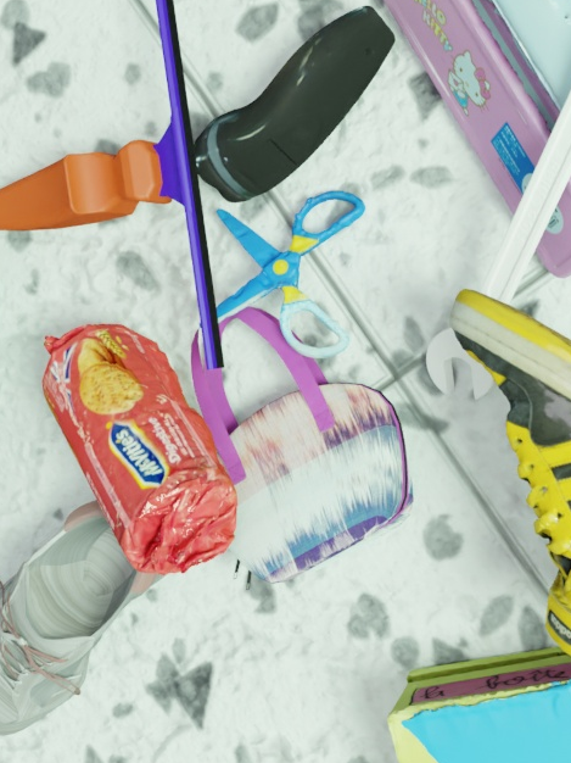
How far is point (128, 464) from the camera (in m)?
0.644
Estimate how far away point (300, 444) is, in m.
0.659
